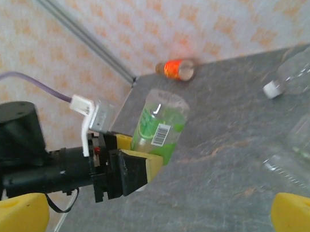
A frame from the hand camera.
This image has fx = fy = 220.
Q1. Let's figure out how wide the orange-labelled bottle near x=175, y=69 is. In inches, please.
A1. About 2.2 inches

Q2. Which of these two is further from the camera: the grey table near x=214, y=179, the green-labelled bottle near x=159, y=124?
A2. The grey table

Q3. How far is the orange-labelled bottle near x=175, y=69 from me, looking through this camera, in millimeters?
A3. About 648 millimeters

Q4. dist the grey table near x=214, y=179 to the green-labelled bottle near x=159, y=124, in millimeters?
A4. About 215 millimeters

